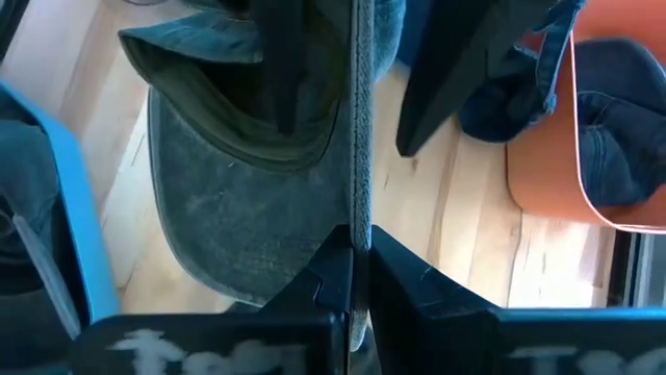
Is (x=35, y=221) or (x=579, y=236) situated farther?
(x=579, y=236)

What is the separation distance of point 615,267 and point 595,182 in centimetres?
12.5

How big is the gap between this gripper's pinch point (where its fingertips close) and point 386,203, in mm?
283

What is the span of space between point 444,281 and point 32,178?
0.297m

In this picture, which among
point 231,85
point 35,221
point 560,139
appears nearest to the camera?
point 231,85

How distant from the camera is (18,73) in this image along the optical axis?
341mm

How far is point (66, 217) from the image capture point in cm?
26.6

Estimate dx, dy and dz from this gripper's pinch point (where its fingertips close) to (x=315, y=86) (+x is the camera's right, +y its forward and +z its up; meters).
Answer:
(-0.017, 0.031, 0.060)

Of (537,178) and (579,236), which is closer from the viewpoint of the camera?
(537,178)

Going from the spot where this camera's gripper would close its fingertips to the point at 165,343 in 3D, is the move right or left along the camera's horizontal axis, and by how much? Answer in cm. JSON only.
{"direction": "left", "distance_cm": 2.7}

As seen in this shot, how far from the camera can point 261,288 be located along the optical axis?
6.64 inches

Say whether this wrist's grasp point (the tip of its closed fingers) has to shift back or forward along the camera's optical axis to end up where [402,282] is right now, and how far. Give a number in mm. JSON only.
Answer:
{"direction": "back", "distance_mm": 41}

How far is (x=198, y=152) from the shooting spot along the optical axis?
0.576 feet

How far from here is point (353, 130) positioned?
9.1 cm

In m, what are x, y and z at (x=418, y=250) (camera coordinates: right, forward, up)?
(0.099, 0.387, -0.071)

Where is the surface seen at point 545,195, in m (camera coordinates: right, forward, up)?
(0.218, 0.344, -0.007)

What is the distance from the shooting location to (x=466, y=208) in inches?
15.78

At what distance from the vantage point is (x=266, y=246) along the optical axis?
16.8 cm

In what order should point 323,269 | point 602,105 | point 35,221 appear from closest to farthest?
point 323,269 < point 35,221 < point 602,105

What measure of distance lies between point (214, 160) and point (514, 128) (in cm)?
30.0

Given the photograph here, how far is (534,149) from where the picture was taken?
1.159 feet

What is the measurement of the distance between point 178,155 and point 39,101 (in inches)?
11.08

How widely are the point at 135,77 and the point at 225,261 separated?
0.928ft

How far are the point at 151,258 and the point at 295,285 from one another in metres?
0.331

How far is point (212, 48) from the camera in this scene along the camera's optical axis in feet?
0.521

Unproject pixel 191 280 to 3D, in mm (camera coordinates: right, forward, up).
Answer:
(-144, 347, -95)
